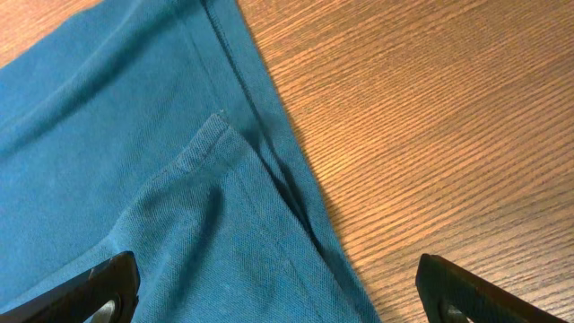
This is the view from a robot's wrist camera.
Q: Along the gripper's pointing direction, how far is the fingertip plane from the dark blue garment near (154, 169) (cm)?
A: 10.6
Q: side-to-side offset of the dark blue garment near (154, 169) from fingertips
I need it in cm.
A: left: 8.9
